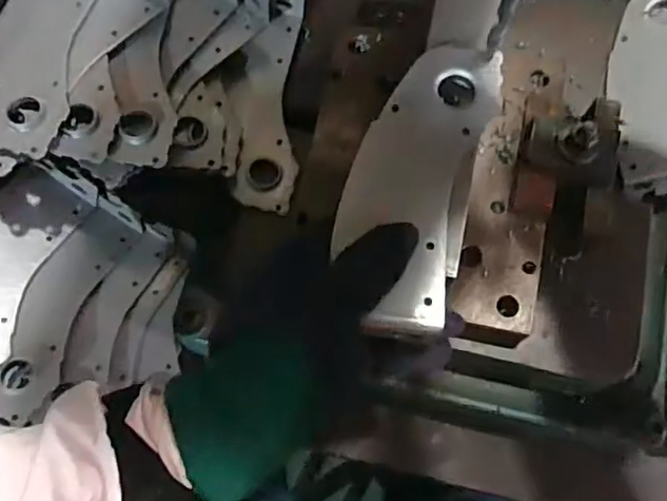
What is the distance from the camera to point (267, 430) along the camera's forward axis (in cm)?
28.0

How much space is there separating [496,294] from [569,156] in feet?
0.353

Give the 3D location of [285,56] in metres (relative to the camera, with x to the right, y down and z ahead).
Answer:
(-0.040, -0.157, 0.502)

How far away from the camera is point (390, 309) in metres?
0.312

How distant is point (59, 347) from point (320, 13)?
0.337 m

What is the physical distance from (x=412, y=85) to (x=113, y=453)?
0.250 meters

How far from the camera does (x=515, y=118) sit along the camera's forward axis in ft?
1.501

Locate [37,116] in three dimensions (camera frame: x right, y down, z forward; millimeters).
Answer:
(-195, -88, 402)

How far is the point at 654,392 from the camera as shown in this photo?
453 millimetres

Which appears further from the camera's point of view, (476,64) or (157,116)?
(157,116)

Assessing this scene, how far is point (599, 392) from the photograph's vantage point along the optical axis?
0.433m

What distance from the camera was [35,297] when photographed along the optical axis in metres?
0.455

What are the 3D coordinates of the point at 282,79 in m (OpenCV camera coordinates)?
(-0.041, -0.137, 0.496)

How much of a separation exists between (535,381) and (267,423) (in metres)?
0.236

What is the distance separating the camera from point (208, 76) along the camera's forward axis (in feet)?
1.524

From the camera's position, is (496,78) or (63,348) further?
(63,348)

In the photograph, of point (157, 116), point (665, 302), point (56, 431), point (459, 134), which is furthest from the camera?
point (665, 302)

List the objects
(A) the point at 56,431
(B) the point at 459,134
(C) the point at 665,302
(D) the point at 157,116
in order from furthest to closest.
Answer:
(C) the point at 665,302 > (D) the point at 157,116 > (B) the point at 459,134 > (A) the point at 56,431

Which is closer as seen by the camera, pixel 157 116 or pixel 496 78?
pixel 496 78

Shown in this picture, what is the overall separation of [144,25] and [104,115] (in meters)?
0.082

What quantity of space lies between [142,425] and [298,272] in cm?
10.0

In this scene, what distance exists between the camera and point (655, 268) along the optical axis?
0.475m

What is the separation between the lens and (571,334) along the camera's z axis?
44.1 centimetres
